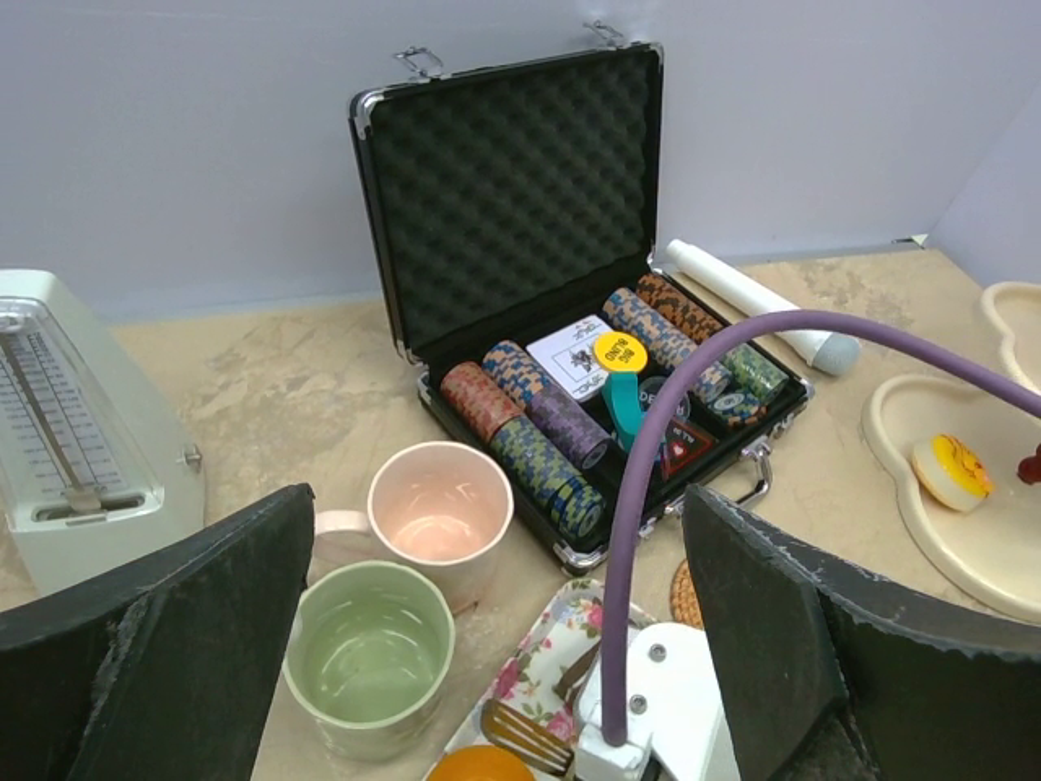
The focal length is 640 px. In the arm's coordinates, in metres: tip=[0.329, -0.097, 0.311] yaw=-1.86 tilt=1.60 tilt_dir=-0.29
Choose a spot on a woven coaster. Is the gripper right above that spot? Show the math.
Woven coaster: pixel (680, 594)
Where the gripper would land: below the picture
Offset right in the picture ≈ 0.156 m
Offset up in the picture ≈ 0.123 m
Picture right, in the arm's axes = (cos(yaw), sin(yaw)) = (cos(-1.86), sin(-1.86)) = (-0.285, -0.958)
Picture up, in the arm's axes = (-sin(yaw), cos(yaw)) = (0.958, -0.285)
Move = offset right · picture right + offset up · picture up = 0.156 · (-0.285, -0.958) + 0.123 · (0.958, -0.285) = (0.073, -0.185) m
Target = tip + move = (0.329, -0.097) + (0.073, -0.185) = (0.402, -0.282) m
Length of the move = √(0.073² + (-0.185)²) = 0.199 m
Lined up (within 0.02 m)? 0.199 ≥ 0.02, so no
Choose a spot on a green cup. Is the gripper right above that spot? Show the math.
Green cup: pixel (370, 650)
Where the gripper would land: below the picture
Offset right in the picture ≈ -0.055 m
Offset up in the picture ≈ 0.071 m
Picture right, in the arm's axes = (cos(yaw), sin(yaw)) = (cos(-1.86), sin(-1.86)) = (-0.285, -0.958)
Picture up, in the arm's axes = (-sin(yaw), cos(yaw)) = (0.958, -0.285)
Move = offset right · picture right + offset up · picture up = -0.055 · (-0.285, -0.958) + 0.071 · (0.958, -0.285) = (0.084, 0.032) m
Target = tip + move = (0.329, -0.097) + (0.084, 0.032) = (0.413, -0.065) m
Length of the move = √(0.084² + 0.032²) = 0.090 m
Lined up (within 0.02 m)? 0.090 ≥ 0.02, so no
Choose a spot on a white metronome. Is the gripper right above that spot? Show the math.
White metronome: pixel (103, 487)
Where the gripper would land: below the picture
Offset right in the picture ≈ -0.213 m
Offset up in the picture ≈ 0.128 m
Picture right, in the arm's axes = (cos(yaw), sin(yaw)) = (cos(-1.86), sin(-1.86)) = (-0.285, -0.958)
Picture up, in the arm's axes = (-sin(yaw), cos(yaw)) = (0.958, -0.285)
Move = offset right · picture right + offset up · picture up = -0.213 · (-0.285, -0.958) + 0.128 · (0.958, -0.285) = (0.183, 0.168) m
Target = tip + move = (0.329, -0.097) + (0.183, 0.168) = (0.512, 0.071) m
Length of the move = √(0.183² + 0.168²) = 0.248 m
Lined up (within 0.02 m)? 0.248 ≥ 0.02, so no
